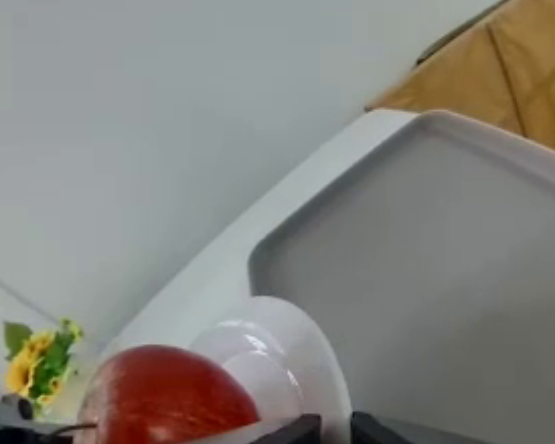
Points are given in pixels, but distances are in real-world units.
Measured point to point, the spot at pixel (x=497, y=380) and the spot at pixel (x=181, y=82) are 25.4 inches apart.
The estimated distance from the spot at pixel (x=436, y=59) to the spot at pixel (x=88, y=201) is 31.2 inches.
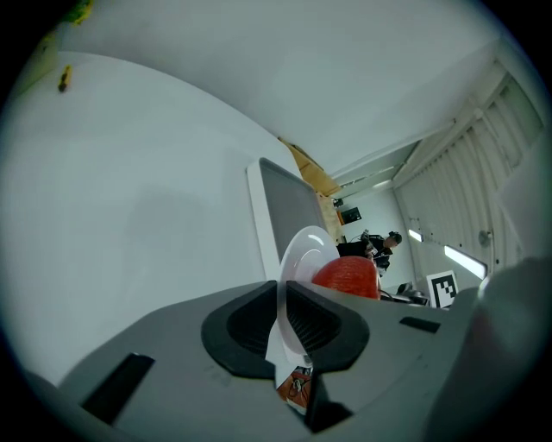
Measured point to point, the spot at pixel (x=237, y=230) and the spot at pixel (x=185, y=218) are 2.8 inches apart.
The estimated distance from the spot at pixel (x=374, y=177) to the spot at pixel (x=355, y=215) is 72.6 inches.
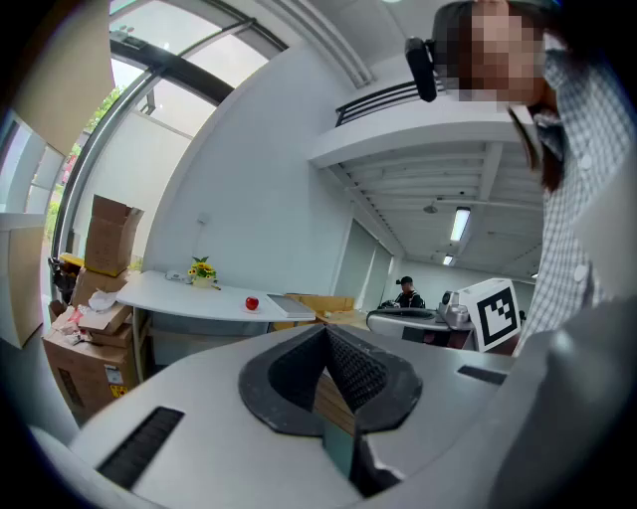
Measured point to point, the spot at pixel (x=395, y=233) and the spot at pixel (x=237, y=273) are 152.4 inches apart.
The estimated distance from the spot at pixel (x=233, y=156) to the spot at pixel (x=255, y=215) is 23.4 inches.
